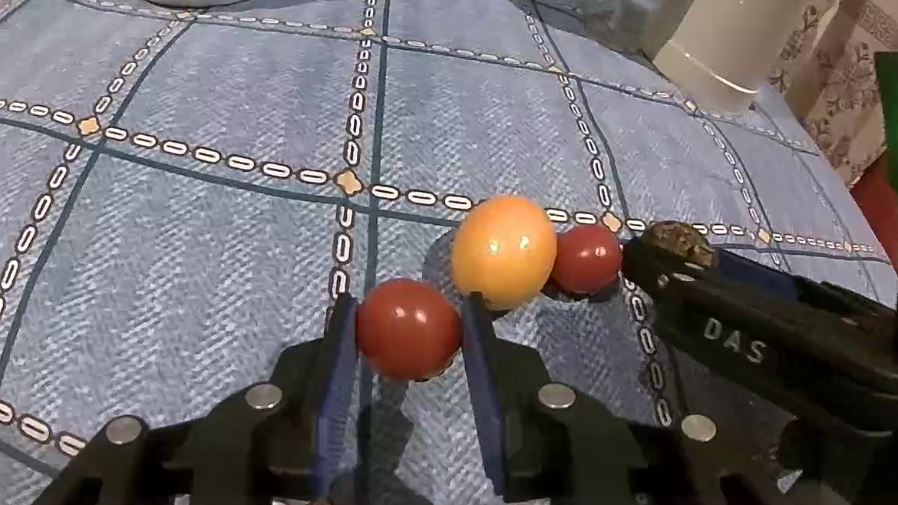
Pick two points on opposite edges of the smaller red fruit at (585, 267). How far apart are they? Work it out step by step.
Actual span ≈ 3.0 cm
Edge pixels: (580, 297), (594, 223)
Apparent span = √((594 - 580)² + (297 - 223)²) = 75 px
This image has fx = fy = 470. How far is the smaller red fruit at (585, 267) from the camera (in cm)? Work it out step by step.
Distance from the camera = focal length · actual span / apparent span = 470 · 3.0 / 75 = 18.8 cm
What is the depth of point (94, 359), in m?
0.12
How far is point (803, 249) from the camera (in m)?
0.23
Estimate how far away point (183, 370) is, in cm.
13.0
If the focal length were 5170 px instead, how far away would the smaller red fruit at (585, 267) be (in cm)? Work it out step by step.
Distance from the camera = focal length · actual span / apparent span = 5170 · 3.0 / 75 = 206.8 cm
